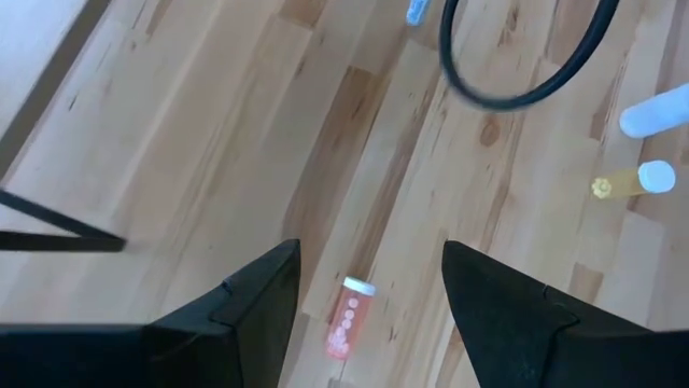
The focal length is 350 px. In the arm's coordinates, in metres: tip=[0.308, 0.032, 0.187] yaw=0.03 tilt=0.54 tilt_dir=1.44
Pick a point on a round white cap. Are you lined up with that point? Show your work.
Round white cap: at (657, 171)
Where the gripper would land: (337, 261)
Gap right in the image: about 0.260 m
Gap up in the image: about 0.071 m
Image right, in the arm's axes = (cos(yaw), sin(yaw)) = (cos(0.03), sin(0.03)) = (1.000, 0.030)
Image up, in the arm's axes = (-sin(yaw), cos(yaw)) = (-0.030, 1.000)
Move = gap right * image right + gap up * image up = 0.260 * (1.000, 0.030) + 0.071 * (-0.030, 1.000) = (0.258, 0.079) m
Target = tip + move = (0.308, 0.032) + (0.258, 0.079) = (0.566, 0.111) m
Length of the move = sqrt(0.258^2 + 0.079^2) = 0.270 m
Lined up (within 0.02 m)? 0.270 >= 0.02, so no
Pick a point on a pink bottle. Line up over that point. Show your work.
Pink bottle: at (357, 291)
Where the gripper would land: (337, 261)
Gap right in the image: about 0.017 m
Gap up in the image: about -0.027 m
Image right, in the arm's axes = (cos(yaw), sin(yaw)) = (cos(0.03), sin(0.03)) = (1.000, 0.030)
Image up, in the arm's axes = (-sin(yaw), cos(yaw)) = (-0.030, 1.000)
Move = gap right * image right + gap up * image up = 0.017 * (1.000, 0.030) + (-0.027) * (-0.030, 1.000) = (0.018, -0.026) m
Target = tip + move = (0.308, 0.032) + (0.018, -0.026) = (0.326, 0.006) m
Length of the move = sqrt(0.018^2 + (-0.026)^2) = 0.032 m
Lined up to begin with (within 0.02 m)? 0.032 >= 0.02, so no
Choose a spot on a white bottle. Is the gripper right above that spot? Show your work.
White bottle: at (654, 116)
Where the gripper would land: (337, 261)
Gap right in the image: about 0.297 m
Gap up in the image: about 0.133 m
Image right, in the arm's axes = (cos(yaw), sin(yaw)) = (cos(0.03), sin(0.03)) = (1.000, 0.030)
Image up, in the arm's axes = (-sin(yaw), cos(yaw)) = (-0.030, 1.000)
Move = gap right * image right + gap up * image up = 0.297 * (1.000, 0.030) + 0.133 * (-0.030, 1.000) = (0.293, 0.142) m
Target = tip + move = (0.308, 0.032) + (0.293, 0.142) = (0.601, 0.174) m
Length of the move = sqrt(0.293^2 + 0.142^2) = 0.326 m
Lined up (within 0.02 m)? 0.326 >= 0.02, so no
